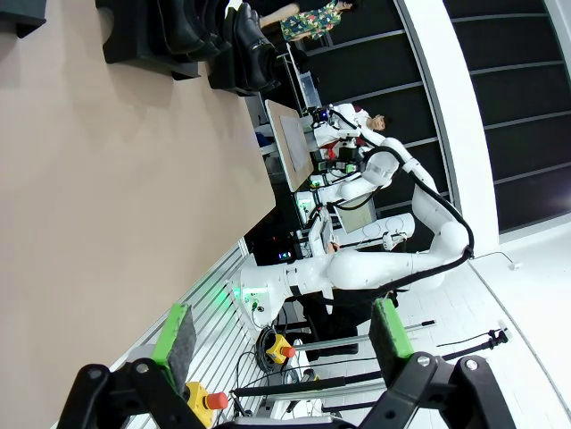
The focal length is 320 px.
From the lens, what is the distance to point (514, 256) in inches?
139.47

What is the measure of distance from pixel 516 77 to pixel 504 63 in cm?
25.6

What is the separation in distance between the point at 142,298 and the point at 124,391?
357mm

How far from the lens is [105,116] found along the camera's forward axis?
0.404 m

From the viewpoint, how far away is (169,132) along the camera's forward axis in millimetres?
573

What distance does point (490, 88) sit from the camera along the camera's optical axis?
3.487 m

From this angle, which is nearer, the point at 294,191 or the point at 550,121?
the point at 294,191

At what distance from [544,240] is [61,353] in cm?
507.2

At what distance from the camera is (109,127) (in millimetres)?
409

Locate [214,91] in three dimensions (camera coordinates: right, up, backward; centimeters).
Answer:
(-19.4, 35.2, -83.2)

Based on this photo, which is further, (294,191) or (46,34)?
(294,191)

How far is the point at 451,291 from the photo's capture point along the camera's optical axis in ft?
11.495

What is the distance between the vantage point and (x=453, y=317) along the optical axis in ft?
9.862

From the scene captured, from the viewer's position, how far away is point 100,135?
1.280 ft

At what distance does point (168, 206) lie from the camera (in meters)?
0.523

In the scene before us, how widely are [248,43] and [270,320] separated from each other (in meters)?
0.846

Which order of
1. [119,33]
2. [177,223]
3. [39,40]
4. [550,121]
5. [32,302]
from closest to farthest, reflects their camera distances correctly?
[32,302] → [39,40] → [119,33] → [177,223] → [550,121]

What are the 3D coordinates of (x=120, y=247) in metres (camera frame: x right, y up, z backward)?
(-0.218, -0.037, -0.392)

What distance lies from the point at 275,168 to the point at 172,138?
1.744 meters

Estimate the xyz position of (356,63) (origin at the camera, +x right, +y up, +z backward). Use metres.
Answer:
(1.018, 2.213, -4.177)

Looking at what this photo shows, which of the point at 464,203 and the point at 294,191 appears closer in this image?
the point at 294,191

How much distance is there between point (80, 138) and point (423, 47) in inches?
176.74

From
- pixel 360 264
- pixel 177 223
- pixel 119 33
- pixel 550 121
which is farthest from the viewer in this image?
pixel 550 121
